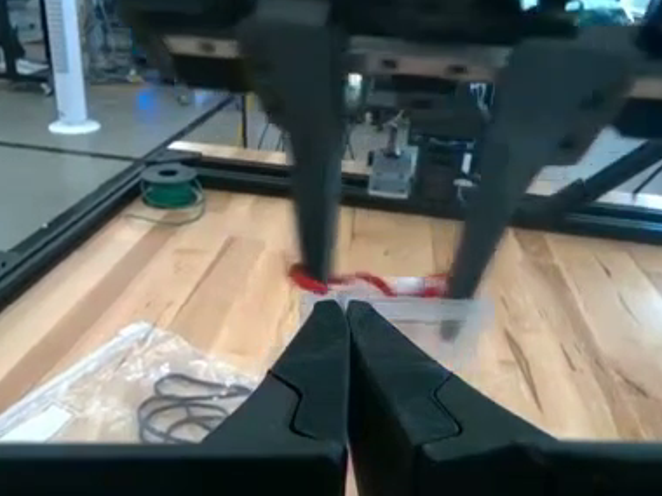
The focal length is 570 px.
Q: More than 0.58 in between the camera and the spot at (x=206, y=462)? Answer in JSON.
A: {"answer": true}
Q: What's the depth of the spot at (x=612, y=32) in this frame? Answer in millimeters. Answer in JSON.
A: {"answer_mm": 159}
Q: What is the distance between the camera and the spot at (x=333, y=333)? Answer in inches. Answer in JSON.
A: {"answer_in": 3.5}
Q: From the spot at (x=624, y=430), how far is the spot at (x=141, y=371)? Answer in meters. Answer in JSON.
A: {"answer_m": 0.339}
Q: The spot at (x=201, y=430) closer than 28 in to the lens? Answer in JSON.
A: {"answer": true}
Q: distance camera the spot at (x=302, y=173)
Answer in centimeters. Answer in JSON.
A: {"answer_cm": 15.5}
